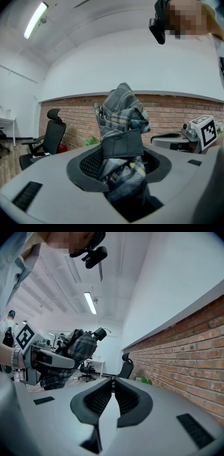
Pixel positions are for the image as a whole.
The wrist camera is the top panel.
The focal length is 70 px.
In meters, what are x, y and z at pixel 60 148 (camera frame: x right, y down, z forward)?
(-0.966, 0.669, 1.002)

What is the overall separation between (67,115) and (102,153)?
4.510 feet

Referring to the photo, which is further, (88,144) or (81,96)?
(81,96)

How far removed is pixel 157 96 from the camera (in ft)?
2.245

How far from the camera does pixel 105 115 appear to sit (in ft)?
0.367

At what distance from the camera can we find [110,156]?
0.090m

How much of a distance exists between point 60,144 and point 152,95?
6.028ft

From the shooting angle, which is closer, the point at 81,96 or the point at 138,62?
the point at 138,62

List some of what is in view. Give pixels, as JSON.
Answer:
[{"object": "umbrella", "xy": [121, 144]}]

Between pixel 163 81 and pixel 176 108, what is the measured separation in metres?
0.371

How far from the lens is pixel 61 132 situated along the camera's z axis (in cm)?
80.1

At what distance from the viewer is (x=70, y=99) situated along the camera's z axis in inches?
48.00

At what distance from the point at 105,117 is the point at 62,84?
168.3cm

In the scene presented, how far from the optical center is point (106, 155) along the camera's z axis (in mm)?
93

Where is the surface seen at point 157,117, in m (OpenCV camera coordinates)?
(0.522, 0.069, 0.654)

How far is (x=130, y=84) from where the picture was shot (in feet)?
2.208

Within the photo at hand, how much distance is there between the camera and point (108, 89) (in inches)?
30.05

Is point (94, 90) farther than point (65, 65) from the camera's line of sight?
No
